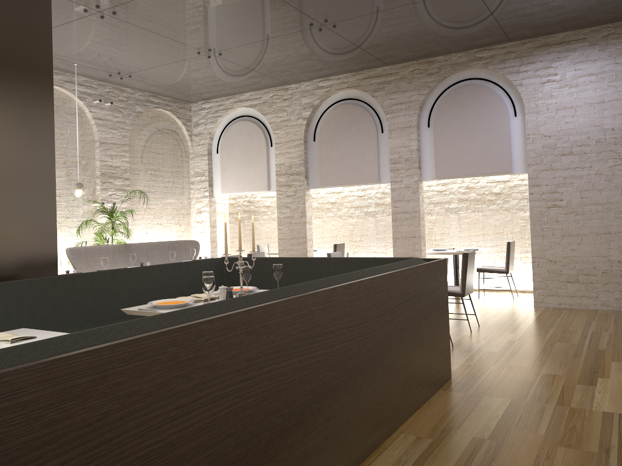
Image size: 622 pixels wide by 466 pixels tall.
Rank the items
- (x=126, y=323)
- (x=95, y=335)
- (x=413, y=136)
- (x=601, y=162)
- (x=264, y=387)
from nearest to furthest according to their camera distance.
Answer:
1. (x=95, y=335)
2. (x=126, y=323)
3. (x=264, y=387)
4. (x=601, y=162)
5. (x=413, y=136)

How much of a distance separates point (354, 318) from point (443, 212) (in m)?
7.36

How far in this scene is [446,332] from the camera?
4.33 metres

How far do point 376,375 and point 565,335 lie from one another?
3581 mm

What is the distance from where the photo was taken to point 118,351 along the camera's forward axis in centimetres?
156

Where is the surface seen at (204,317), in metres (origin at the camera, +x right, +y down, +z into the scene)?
(-0.41, 0.41, 2.07)

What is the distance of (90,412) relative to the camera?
148 cm

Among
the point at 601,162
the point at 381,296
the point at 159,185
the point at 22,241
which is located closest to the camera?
the point at 381,296

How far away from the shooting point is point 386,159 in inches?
355

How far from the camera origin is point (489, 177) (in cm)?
949

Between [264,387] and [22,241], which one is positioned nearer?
[264,387]

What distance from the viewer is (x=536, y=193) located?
7.72m

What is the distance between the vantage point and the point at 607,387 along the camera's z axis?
4035mm

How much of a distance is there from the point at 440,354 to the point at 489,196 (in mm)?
5897

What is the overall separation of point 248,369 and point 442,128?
7073 mm

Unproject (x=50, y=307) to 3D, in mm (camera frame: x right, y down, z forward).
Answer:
(-1806, 673, 3735)

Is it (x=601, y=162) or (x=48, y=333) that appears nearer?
(x=48, y=333)

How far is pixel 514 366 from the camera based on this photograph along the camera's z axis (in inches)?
185

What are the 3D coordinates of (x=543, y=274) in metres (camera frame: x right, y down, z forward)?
(3.32, 0.91, 7.66)

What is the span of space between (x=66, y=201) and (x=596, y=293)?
7.86 m

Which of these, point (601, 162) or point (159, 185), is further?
point (159, 185)

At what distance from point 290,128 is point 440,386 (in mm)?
6511

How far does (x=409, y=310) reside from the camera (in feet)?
11.9
